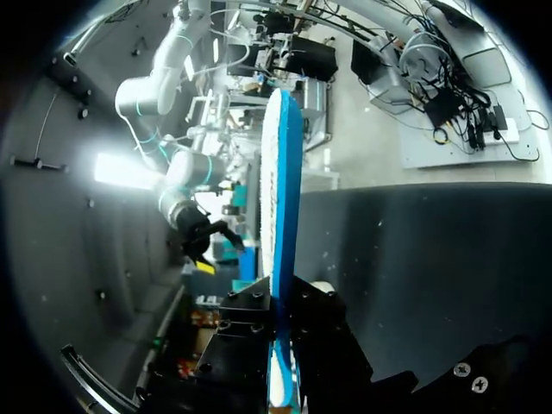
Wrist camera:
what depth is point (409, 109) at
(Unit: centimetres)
Somewhere near 66.2 cm.
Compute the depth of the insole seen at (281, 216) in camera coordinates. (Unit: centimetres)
That's 7.2 cm.
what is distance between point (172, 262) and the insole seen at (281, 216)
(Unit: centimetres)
Straight line: 580.8 cm.
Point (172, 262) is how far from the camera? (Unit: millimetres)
Estimated at 4635 mm.
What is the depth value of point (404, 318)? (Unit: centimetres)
Somewhere near 12.8 cm.
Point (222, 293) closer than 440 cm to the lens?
yes
